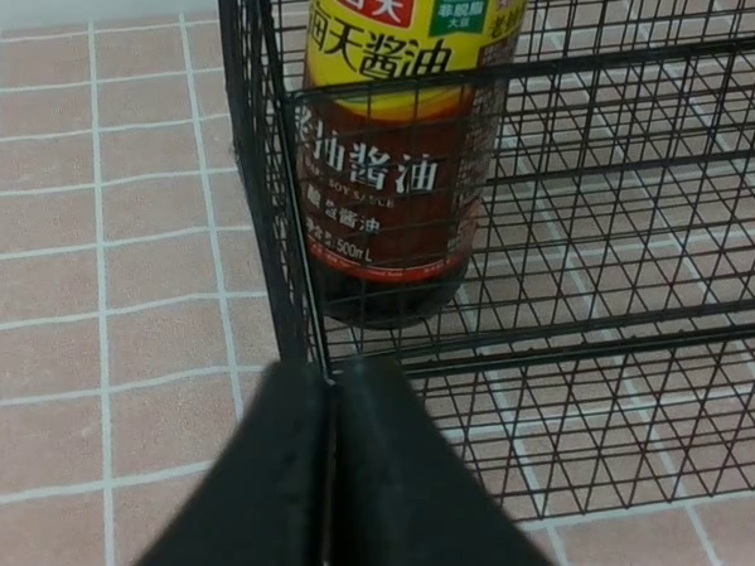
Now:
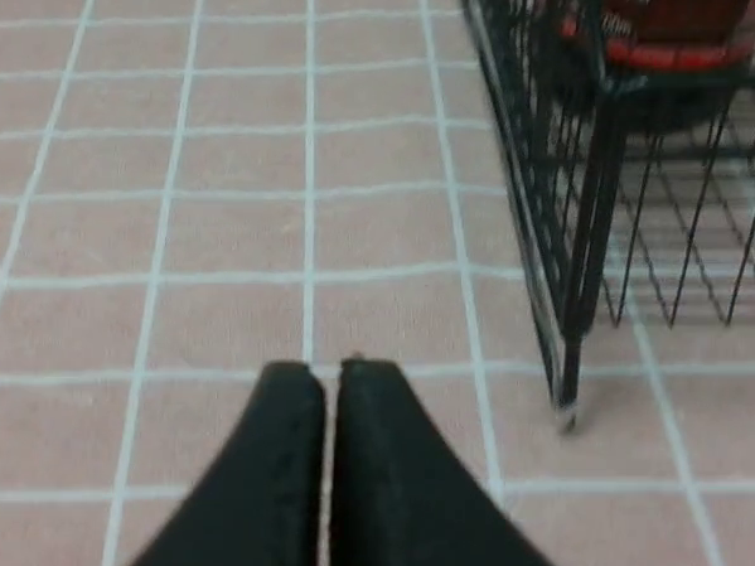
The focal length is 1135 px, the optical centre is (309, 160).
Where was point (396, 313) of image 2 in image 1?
hidden
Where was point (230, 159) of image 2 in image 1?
[28, 356]
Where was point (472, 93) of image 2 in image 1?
[248, 259]
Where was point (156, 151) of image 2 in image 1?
out of view
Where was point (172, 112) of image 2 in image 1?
out of view
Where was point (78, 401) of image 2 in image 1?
out of view
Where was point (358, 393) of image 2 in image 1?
on the gripper
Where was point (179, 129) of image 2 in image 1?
out of view
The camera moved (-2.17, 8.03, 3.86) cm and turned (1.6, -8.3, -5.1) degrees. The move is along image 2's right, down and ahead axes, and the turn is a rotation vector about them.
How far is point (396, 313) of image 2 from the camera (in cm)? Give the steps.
In image 1: hidden, so can't triangulate
Estimated depth ≈ 34.0 cm
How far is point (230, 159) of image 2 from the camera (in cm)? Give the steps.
In image 1: (28, 356)
Lens distortion: small
Corrected for the turn = (28, 356) rotated by (-1.6, 8.3, 5.1) degrees = (179, 365)
Parallax in y = 365 - 159 = 206 px
Pixels from centre = 365 - 160 = 205 px
Depth = (focal length * move down - pixels from centre * move ahead) / parallax = (1135 * 8.03 - 205 * 3.86) / 206 = (9114.05 - 791.3) / 206 = 8322.75 / 206 = 40.4 cm
